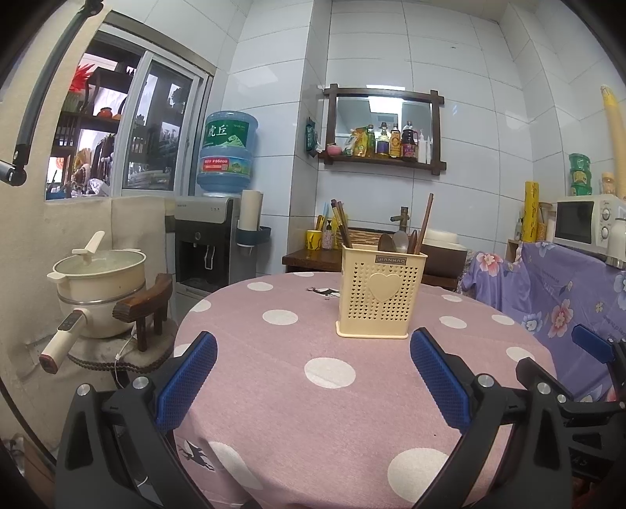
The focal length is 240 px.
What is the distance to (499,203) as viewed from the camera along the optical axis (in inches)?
44.55

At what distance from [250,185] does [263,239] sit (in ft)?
1.007

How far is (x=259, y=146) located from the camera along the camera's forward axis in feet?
3.588

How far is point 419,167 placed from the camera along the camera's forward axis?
1.233 meters

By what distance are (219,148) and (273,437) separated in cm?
103.6

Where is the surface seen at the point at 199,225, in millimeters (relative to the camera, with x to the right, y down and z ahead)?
(-485, -159, 930)

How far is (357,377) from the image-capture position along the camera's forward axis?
289 mm

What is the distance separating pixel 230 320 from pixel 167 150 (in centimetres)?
104.9

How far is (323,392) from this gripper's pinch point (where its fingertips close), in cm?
17.4

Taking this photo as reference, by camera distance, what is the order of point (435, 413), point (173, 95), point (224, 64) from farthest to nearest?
1. point (224, 64)
2. point (173, 95)
3. point (435, 413)

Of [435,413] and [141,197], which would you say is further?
[141,197]

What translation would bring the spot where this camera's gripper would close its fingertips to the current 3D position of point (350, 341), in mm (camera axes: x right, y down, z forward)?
(62, 98, 255)

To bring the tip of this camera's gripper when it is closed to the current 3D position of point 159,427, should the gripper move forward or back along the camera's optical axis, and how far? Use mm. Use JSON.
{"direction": "back", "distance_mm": 81}

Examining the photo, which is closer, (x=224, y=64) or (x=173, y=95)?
(x=173, y=95)

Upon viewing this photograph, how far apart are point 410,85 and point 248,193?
4.139ft

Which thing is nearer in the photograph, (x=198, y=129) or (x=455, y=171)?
(x=198, y=129)

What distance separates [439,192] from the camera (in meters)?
1.248

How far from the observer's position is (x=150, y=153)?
2.871ft

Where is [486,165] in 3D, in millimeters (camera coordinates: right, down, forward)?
(1069, -600, 1115)

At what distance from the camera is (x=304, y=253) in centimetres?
118.5

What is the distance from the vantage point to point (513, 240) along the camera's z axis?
3.576 feet

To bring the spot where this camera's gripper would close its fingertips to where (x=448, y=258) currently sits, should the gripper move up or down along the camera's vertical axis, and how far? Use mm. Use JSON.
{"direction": "up", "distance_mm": 53}

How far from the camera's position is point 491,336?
385mm

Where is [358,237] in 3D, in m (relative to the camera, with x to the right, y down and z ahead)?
(0.194, -0.110, 1.017)

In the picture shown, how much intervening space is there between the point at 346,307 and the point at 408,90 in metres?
1.509

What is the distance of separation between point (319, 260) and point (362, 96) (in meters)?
1.118

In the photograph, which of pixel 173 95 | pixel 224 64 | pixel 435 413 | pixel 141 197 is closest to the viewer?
pixel 435 413
